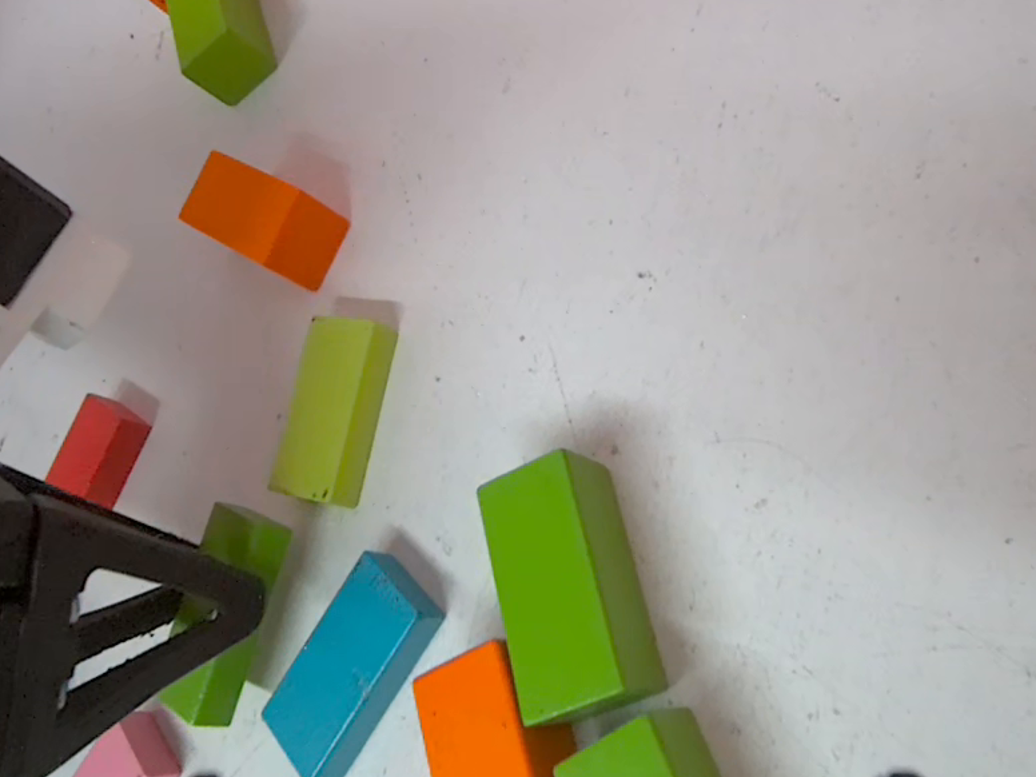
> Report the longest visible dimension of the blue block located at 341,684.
64 millimeters.
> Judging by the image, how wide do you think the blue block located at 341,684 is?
33 millimeters.
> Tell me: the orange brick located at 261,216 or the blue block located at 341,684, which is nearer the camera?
The blue block.
